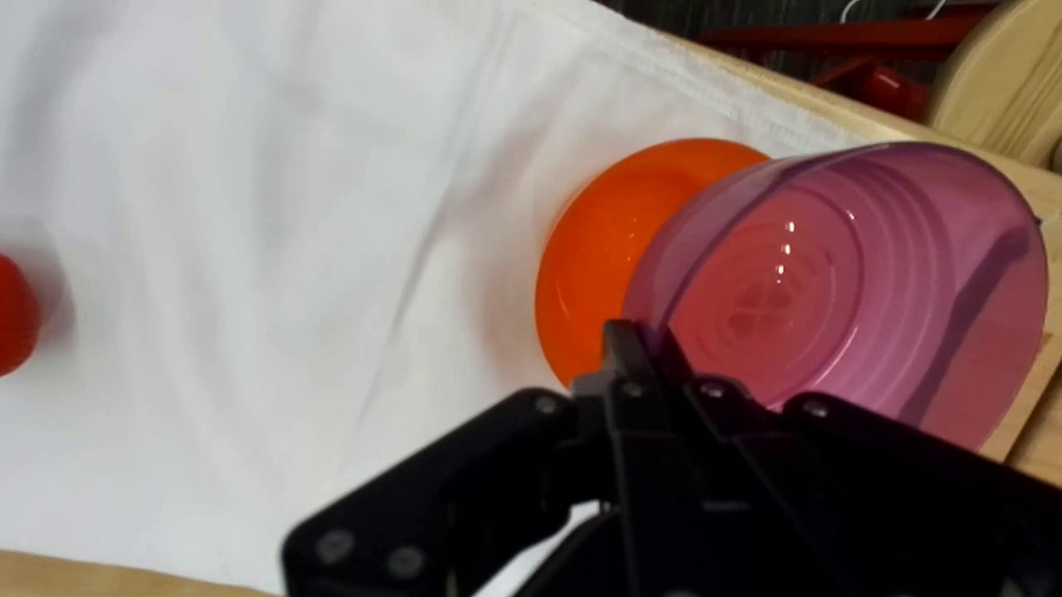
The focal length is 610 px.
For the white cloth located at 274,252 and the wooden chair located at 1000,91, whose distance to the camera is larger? the wooden chair
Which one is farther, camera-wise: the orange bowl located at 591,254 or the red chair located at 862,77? the red chair
